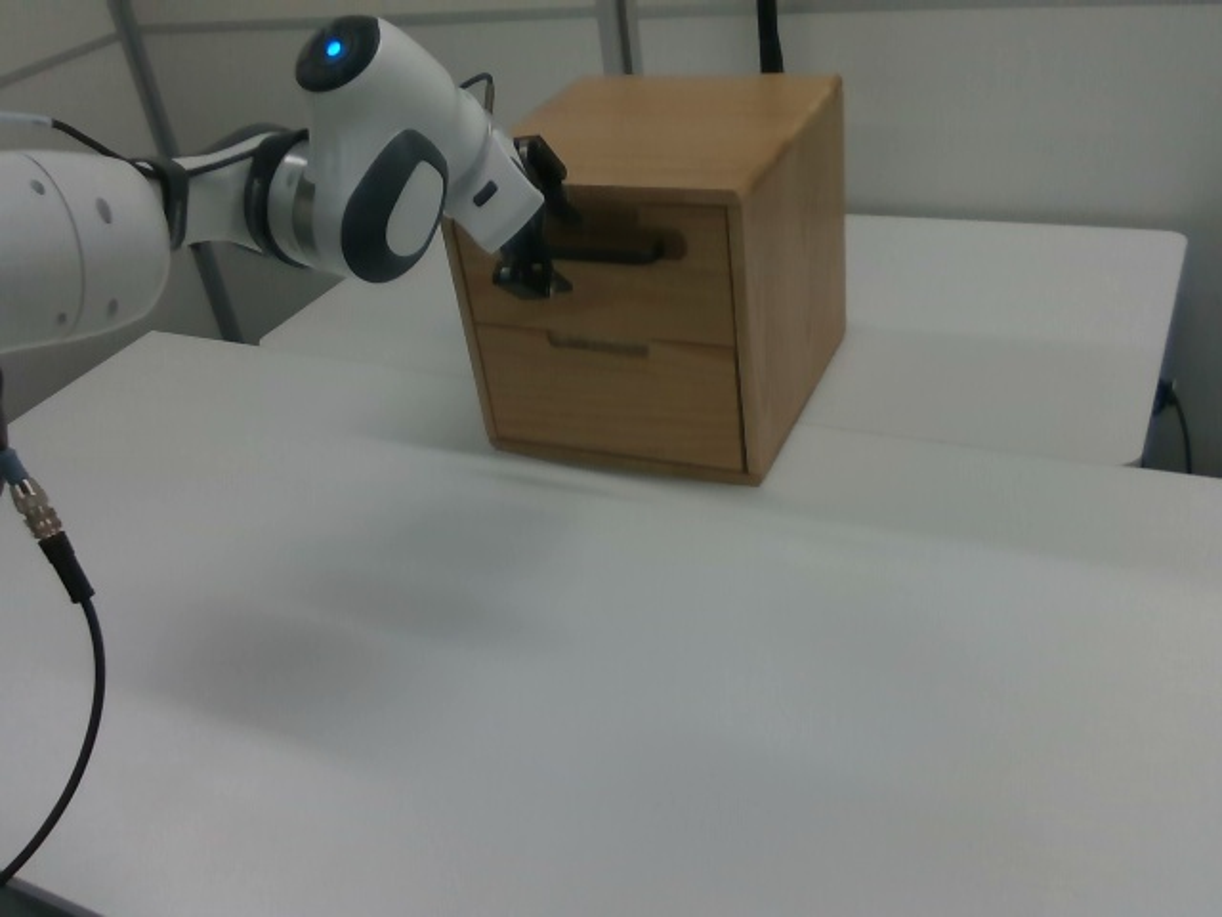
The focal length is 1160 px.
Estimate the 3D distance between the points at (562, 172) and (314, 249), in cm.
31.3
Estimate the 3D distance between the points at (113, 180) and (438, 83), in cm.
27.2
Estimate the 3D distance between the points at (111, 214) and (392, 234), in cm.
22.5
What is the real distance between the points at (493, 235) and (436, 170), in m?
0.079
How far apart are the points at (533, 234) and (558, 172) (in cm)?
8.4
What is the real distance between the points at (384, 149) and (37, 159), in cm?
24.8
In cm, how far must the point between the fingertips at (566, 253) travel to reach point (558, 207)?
4.4
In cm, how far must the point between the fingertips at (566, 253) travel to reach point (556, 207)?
4.4
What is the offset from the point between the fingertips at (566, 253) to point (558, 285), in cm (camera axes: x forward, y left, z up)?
-2.7, 0.6, -3.5
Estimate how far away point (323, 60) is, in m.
0.814
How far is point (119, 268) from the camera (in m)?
0.655
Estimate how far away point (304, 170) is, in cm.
84.0
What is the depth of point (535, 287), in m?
1.044
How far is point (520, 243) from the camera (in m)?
1.021
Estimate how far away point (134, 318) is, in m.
0.693
